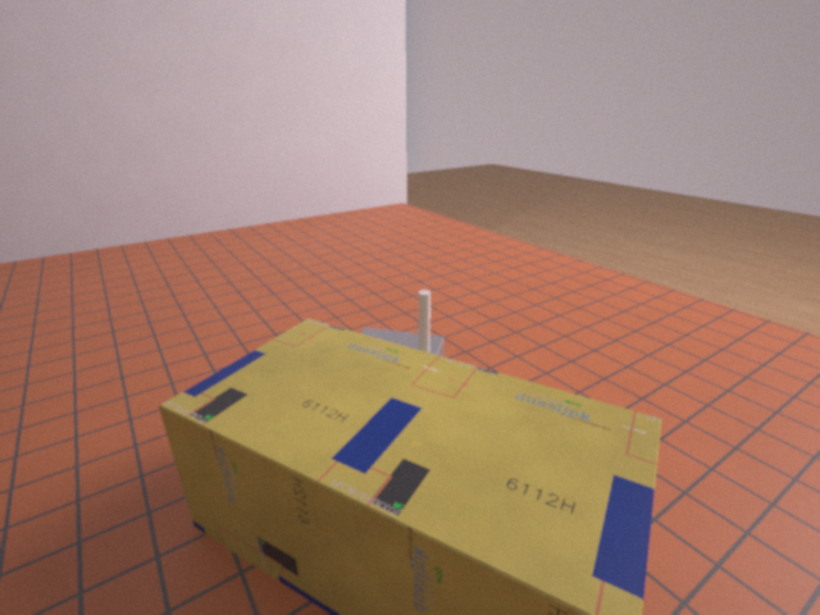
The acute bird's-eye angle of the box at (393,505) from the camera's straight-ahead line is 60 degrees.
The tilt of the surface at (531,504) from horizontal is 0 degrees.
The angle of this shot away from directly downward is 65 degrees.
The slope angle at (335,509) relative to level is 90 degrees.
